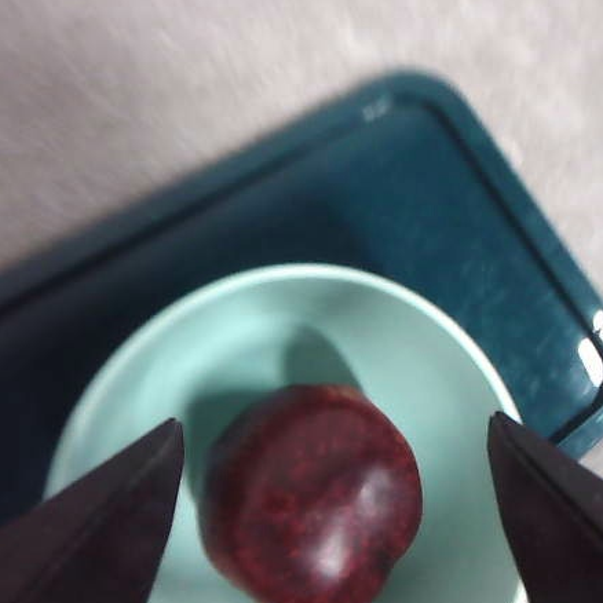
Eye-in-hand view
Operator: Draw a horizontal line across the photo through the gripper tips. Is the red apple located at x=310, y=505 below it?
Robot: yes
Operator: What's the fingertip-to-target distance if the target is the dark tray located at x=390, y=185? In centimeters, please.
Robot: approximately 13.6 centimeters
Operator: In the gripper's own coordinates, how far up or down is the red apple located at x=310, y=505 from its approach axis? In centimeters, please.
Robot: down by 3.4 centimeters
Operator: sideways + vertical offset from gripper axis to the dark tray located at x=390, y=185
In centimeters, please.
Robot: right by 1.9 centimeters / up by 2.2 centimeters
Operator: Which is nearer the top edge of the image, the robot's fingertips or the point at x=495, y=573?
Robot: the robot's fingertips
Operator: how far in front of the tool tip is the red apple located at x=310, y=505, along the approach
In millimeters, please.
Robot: approximately 20 millimeters
